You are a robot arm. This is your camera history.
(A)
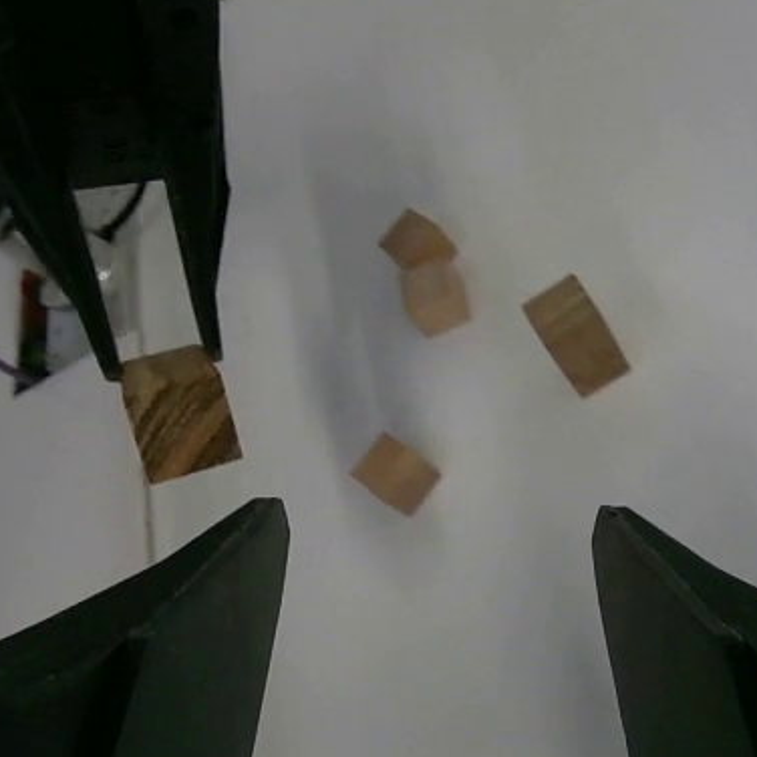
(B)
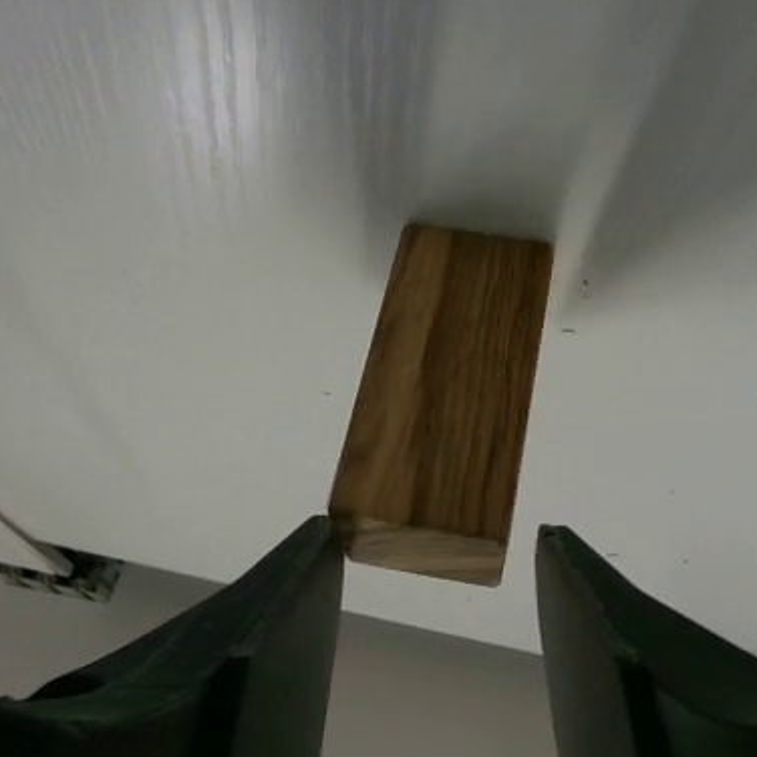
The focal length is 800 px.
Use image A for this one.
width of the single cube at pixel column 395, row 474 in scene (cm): 3.9
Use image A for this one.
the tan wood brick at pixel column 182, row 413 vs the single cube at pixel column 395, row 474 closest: tan wood brick
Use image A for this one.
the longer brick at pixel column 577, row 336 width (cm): 2.9
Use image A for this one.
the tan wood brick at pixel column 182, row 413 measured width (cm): 2.9
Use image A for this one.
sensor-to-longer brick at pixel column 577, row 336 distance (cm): 37.0
